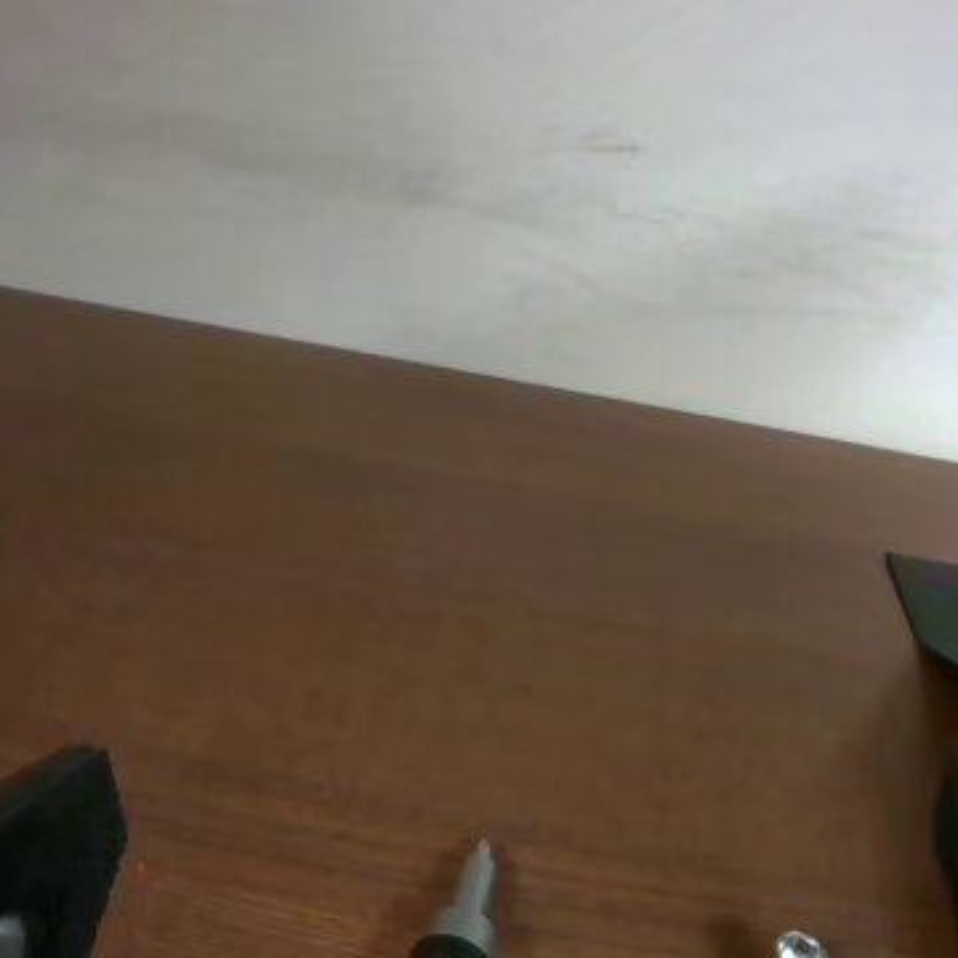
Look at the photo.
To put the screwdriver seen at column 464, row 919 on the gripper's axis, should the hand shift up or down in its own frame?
down
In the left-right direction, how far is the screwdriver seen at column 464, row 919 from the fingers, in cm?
left: 1.9 centimetres
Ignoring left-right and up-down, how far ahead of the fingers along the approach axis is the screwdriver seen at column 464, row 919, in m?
approximately 0.093 metres
